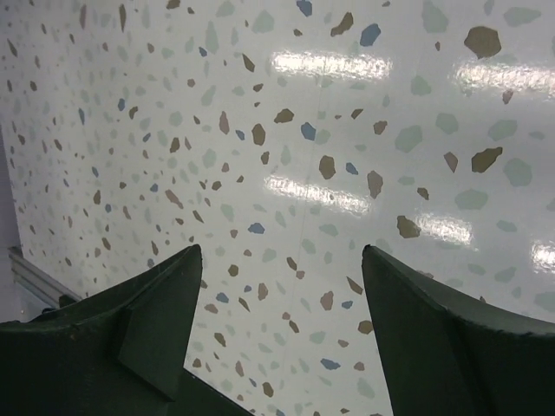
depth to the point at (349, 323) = 0.299 m
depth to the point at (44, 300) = 0.641 m
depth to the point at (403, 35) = 0.223 m
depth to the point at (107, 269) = 0.497 m
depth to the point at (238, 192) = 0.331 m
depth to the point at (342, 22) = 0.242 m
